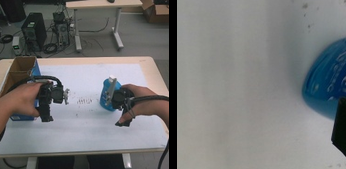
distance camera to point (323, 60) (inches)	9.1
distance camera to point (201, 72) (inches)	8.7
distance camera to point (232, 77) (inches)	9.1
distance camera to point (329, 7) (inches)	9.8
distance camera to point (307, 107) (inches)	10.0
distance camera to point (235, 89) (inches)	9.1
